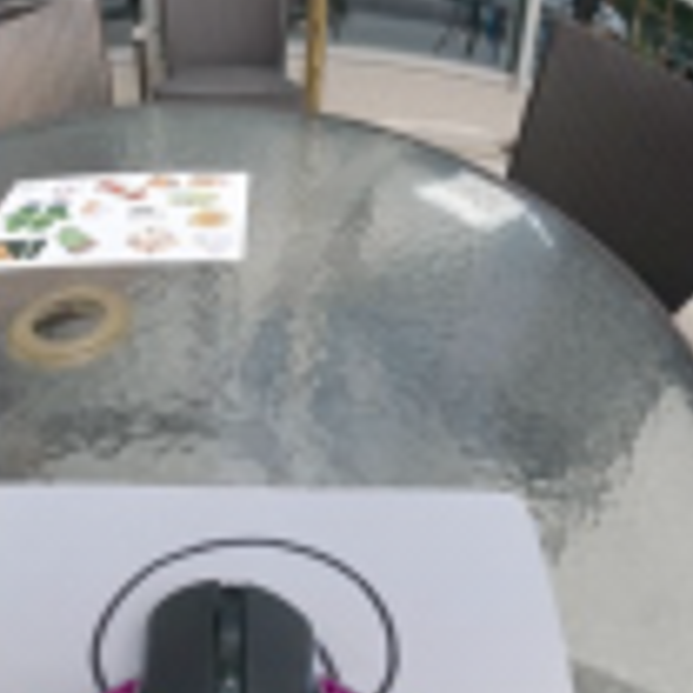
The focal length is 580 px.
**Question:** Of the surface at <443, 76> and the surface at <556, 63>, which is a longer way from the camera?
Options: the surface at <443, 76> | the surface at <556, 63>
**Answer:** the surface at <443, 76>

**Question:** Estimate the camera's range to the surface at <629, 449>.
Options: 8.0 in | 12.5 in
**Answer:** 12.5 in

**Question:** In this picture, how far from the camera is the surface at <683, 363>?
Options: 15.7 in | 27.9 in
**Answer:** 15.7 in

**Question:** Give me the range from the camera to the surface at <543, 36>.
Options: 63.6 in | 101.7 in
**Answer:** 101.7 in

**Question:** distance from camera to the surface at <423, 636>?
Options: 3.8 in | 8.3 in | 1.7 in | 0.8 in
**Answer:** 8.3 in

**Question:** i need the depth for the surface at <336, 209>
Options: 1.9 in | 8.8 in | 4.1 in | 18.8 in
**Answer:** 18.8 in

